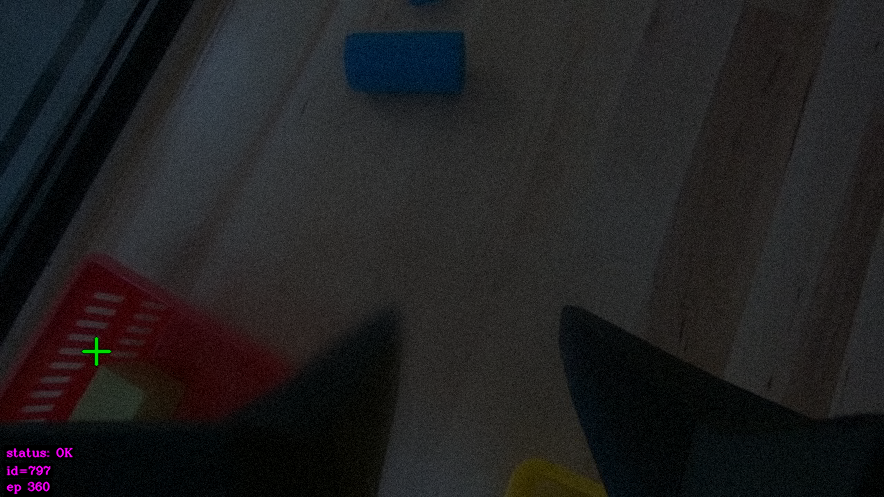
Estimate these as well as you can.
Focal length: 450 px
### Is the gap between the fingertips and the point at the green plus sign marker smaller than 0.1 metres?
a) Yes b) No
b

